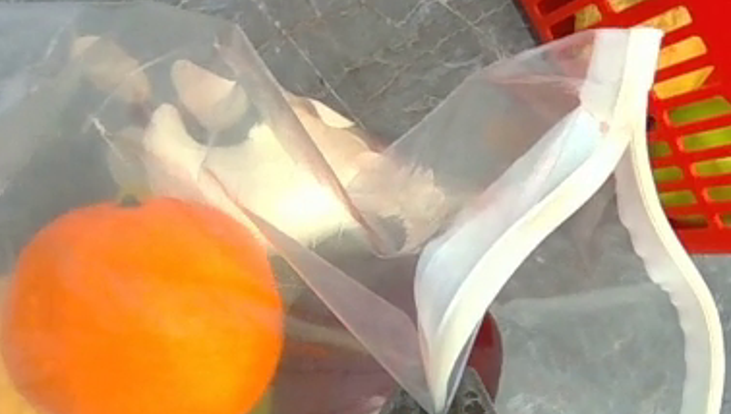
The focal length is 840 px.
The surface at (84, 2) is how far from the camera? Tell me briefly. From where the picture was taken, the surface at (84, 2) is about 14.3 inches away.
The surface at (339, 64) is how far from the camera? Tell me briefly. From where the picture was taken, the surface at (339, 64) is about 16.1 inches away.
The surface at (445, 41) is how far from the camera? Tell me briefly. From where the picture was taken, the surface at (445, 41) is about 17.3 inches away.
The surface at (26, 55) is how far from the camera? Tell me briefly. From where the picture was taken, the surface at (26, 55) is about 13.7 inches away.
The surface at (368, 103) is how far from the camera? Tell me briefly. From where the picture was taken, the surface at (368, 103) is about 16.2 inches away.
